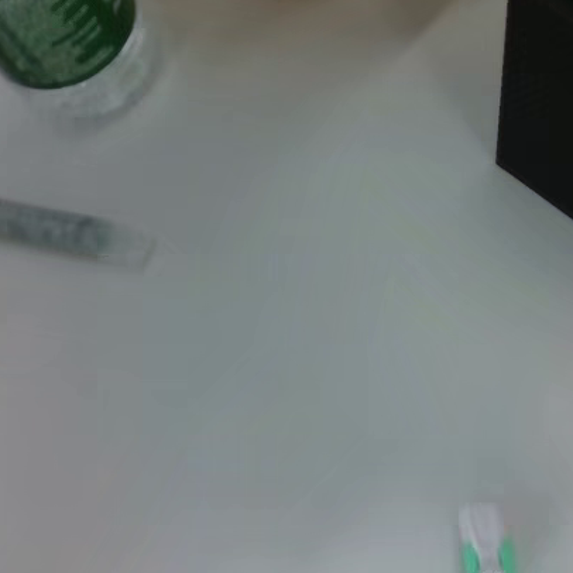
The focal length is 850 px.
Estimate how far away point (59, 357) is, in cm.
31.4
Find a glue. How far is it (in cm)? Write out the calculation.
Position in the image: (31, 223)
Endpoints: (29, 247), (38, 206)
Apparent size = sqrt((38 - 29)**2 + (247 - 206)**2) = 42 px
Physical size ~ 1.6 cm
Depth = focal length * physical size / apparent size = 850 * 1.6 / 42 = 32.4 cm
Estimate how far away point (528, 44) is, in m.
0.24
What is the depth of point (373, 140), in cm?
32.7
